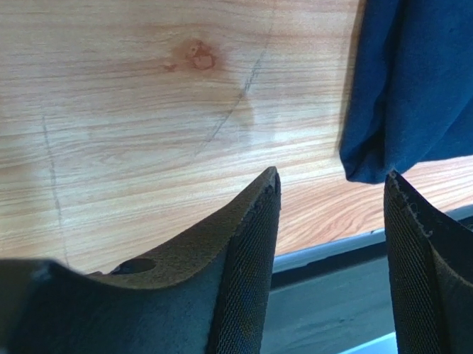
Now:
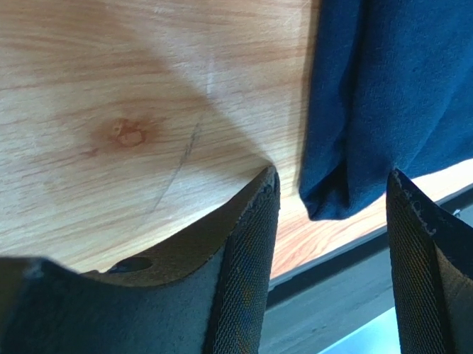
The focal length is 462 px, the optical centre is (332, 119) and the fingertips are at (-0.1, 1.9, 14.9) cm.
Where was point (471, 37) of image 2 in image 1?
out of view
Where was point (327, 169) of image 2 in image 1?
[367, 131]
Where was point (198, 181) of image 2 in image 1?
[252, 119]
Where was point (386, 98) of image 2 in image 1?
[424, 56]
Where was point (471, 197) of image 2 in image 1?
out of view
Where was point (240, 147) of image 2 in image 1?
[291, 93]
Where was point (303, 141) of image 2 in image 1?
[347, 100]
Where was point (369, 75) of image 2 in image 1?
[410, 30]
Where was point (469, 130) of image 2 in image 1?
out of view
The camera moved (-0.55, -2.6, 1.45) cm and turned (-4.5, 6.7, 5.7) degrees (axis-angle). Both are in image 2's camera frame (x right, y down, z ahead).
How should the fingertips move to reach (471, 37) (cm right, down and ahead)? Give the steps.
Match in image 1: out of view, so can't triangulate
Depth ≈ 14.3 cm
Right of the camera = (x − centre x) × depth ÷ focal length = (471 − 332) × 14.3 ÷ 462 = 4.3 cm
Down from the camera = (y − centre y) × depth ÷ focal length = (37 − 119) × 14.3 ÷ 462 = -2.5 cm
From the fingertips = (right, down, depth) − fingertips = (4.3, -2.5, 14.3) − (-0.1, 1.9, 14.9) = (4.4, -4.4, -0.6) cm
Between the fingers? no
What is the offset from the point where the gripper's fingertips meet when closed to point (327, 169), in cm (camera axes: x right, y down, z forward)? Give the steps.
Match in image 1: (367, 131)
Lens distortion: small
With the camera's turn undone = (367, 131) rotated by (4.5, -6.7, -5.7) degrees = (312, 94)
Parallax in y = 94 − 169 = -75 px
Pixels from centre = 94 − 119 = -25 px
Depth = (focal length × move down − pixels from centre × move ahead) ÷ parallax = (462 × (-2.6) − (-25) × 1.45) ÷ (-75) = (-1201.2 − (-36.25)) ÷ (-75) = -1164.95 ÷ (-75) = 15.5 cm
Right of the camera = (x − centre x) × depth ÷ focal length = (327 − 332) × 15.5 ÷ 462 = -0.2 cm
Down from the camera = (y − centre y) × depth ÷ focal length = (169 − 119) × 15.5 ÷ 462 = 1.7 cm
From the fingertips = (right, down, depth) − fingertips = (-0.2, 1.7, 15.5) − (-0.1, 1.9, 14.9) = (-0.1, -0.2, 0.6) cm
Between the fingers? maybe
